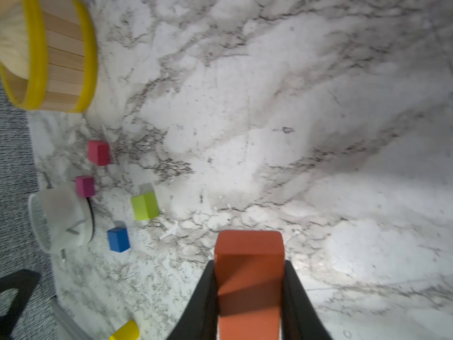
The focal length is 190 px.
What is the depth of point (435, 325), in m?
0.12
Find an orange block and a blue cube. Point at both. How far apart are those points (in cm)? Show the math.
Orange block: at (249, 282), depth: about 8.2 cm
Blue cube: at (118, 238), depth: about 27.9 cm
Offset in the image plane: about 20.2 cm
Depth offset = 27.9 - 8.2 = 19.7 cm
Total distance = sqrt(offset in the image plane^2 + depth offset^2) = sqrt(20.2^2 + 19.7^2) = 28.2 cm
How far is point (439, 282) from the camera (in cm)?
11.5
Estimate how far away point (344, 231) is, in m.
0.14
